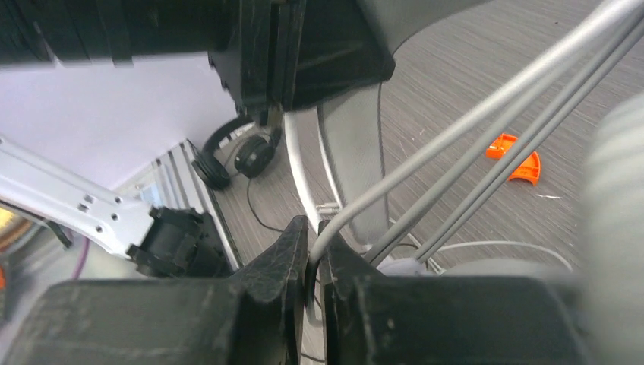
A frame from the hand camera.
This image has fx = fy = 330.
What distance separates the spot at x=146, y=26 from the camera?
roughly 10.1 cm
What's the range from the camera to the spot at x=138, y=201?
roughly 36.3 cm
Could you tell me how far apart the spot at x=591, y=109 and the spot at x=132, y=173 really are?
roughly 79.6 cm
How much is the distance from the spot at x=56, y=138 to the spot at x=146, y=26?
roughly 61.8 cm
